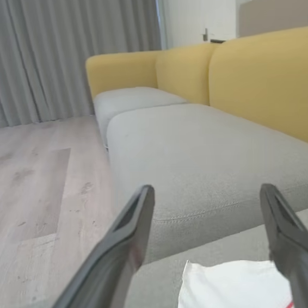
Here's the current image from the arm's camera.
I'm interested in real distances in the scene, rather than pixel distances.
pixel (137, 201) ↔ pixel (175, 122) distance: 37.5 inches
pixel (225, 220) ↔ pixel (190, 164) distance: 7.2 inches
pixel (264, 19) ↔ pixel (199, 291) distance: 59.9 inches
